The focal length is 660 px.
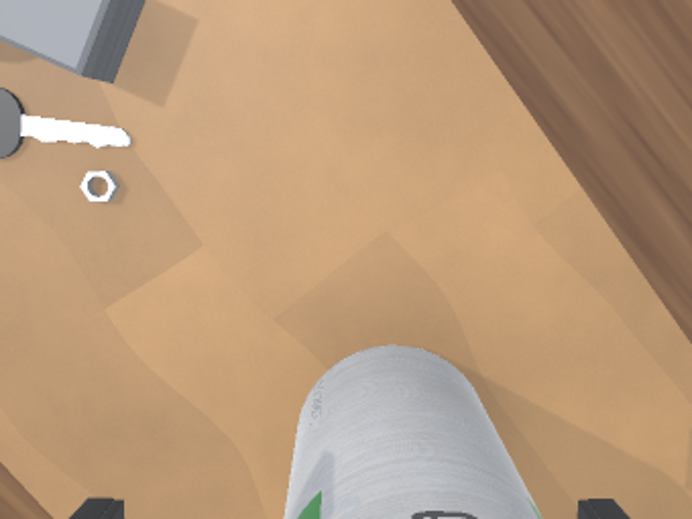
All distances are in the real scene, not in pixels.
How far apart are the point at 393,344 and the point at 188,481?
0.088 metres

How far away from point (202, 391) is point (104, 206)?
7.1 centimetres

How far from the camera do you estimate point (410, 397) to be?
0.594ft

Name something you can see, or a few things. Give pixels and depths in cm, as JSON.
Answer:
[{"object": "key", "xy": [9, 125], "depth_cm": 21.3}, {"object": "nut", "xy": [90, 186], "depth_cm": 21.7}, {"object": "can", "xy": [410, 495], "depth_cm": 13.3}, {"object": "cube", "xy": [62, 9], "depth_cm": 18.1}]

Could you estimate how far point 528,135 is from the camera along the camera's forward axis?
0.217 m

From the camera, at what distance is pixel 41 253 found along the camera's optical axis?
22.4 cm

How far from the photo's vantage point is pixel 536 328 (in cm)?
23.0

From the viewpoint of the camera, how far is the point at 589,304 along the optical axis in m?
0.228

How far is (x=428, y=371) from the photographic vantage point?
8.05 inches

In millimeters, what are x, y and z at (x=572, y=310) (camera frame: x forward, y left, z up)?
(229, -79, -18)

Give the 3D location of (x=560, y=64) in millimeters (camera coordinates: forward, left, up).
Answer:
(215, -72, 65)

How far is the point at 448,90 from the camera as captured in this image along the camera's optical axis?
0.704 ft

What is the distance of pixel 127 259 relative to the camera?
0.735 feet
